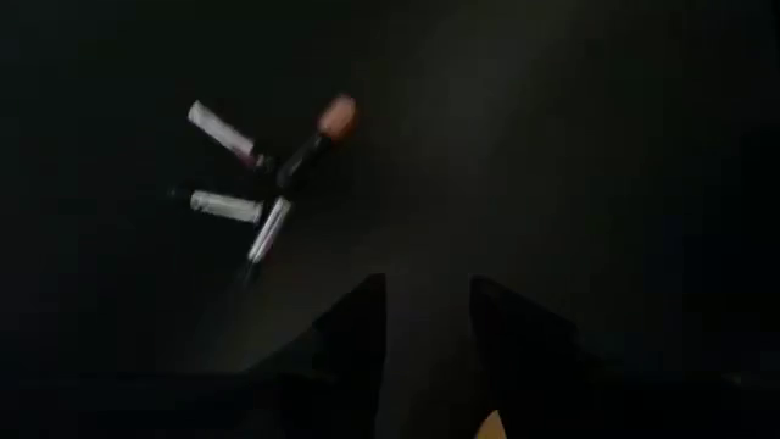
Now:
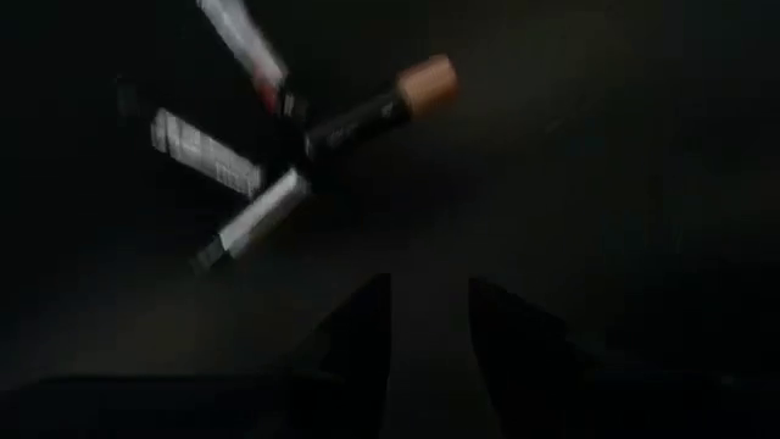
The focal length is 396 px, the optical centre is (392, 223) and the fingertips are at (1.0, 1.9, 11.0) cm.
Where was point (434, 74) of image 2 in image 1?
[340, 109]
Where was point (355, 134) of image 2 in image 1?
[305, 164]
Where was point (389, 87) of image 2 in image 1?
[316, 127]
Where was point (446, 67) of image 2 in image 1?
[346, 102]
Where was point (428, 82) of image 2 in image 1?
[339, 115]
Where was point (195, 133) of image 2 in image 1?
[214, 197]
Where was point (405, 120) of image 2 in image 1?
[332, 144]
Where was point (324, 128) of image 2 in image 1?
[286, 166]
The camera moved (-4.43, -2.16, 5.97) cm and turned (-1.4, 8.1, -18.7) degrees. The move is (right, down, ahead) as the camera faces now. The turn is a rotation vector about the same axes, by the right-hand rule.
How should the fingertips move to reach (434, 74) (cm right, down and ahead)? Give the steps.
In image 1: (340, 109)
Lens distortion: small
Corrected for the turn = (340, 109) rotated by (1.4, -8.1, 18.7) degrees = (325, 76)
Disparity in x = 325 - 434 = -109 px
Pixels from centre = 325 - 392 = -67 px
Depth = (focal length * move right - pixels from centre * move ahead) / disparity = (396 * (-4.43) - (-67) * 5.97) / (-109) = (-1754.28 - (-399.99)) / (-109) = -1354.29 / (-109) = 12.4 cm
Right of the camera = (x - centre x) * depth / focal length = (434 - 392) * 12.4 / 396 = 1.3 cm
Down from the camera = (y - centre y) * depth / focal length = (74 - 223) * 12.4 / 396 = -4.7 cm
Offset = (right, down, depth) - fingertips = (1.3, -4.7, 12.4) - (1.0, 1.9, 11.0) = (0.3, -6.6, 1.4) cm
Between the fingers? no
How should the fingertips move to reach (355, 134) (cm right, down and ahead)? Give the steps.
In image 1: (305, 164)
Lens distortion: small
Corrected for the turn = (305, 164) rotated by (1.4, -8.1, 18.7) degrees = (271, 117)
Disparity in x = 271 - 355 = -84 px
Pixels from centre = 271 - 392 = -121 px
Depth = (focal length * move right - pixels from centre * move ahead) / disparity = (396 * (-4.43) - (-121) * 5.97) / (-84) = (-1754.28 - (-722.37)) / (-84) = -1031.91 / (-84) = 12.3 cm
Right of the camera = (x - centre x) * depth / focal length = (355 - 392) * 12.3 / 396 = -1.1 cm
Down from the camera = (y - centre y) * depth / focal length = (134 - 223) * 12.3 / 396 = -2.8 cm
Offset = (right, down, depth) - fingertips = (-1.1, -2.8, 12.3) - (1.0, 1.9, 11.0) = (-2.1, -4.7, 1.3) cm
Between the fingers? no
